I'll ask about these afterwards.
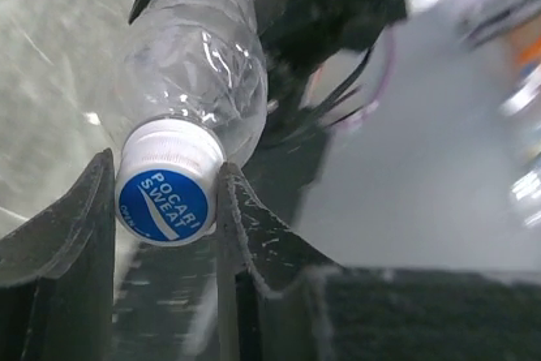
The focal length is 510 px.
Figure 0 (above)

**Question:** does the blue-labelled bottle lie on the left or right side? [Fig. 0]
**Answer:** left

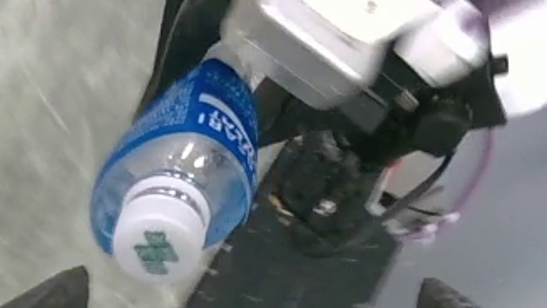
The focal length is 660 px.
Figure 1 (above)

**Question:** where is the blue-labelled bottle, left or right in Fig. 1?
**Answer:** left

